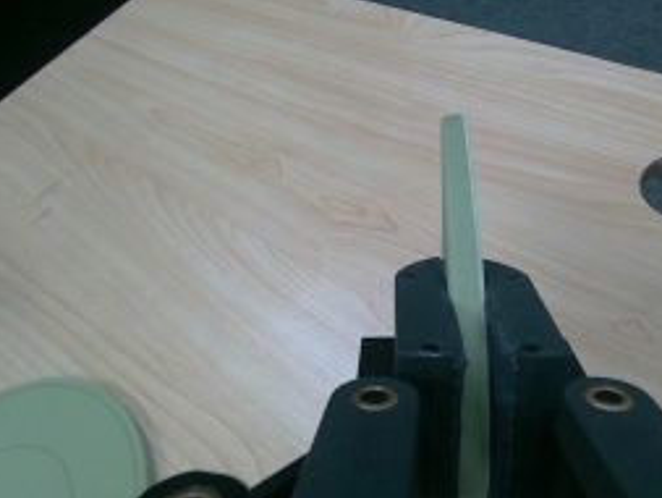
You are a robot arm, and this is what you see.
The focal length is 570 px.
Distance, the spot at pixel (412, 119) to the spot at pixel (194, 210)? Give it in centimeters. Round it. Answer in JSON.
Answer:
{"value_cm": 16}
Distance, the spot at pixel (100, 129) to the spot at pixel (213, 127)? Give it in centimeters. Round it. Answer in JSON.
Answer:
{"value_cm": 10}
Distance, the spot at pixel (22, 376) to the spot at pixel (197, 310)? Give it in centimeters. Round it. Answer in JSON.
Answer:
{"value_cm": 11}
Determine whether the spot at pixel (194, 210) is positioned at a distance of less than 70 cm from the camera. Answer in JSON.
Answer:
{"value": true}
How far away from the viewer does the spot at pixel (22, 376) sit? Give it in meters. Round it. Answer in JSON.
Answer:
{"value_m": 0.37}
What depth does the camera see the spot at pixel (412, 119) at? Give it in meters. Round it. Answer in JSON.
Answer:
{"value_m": 0.40}
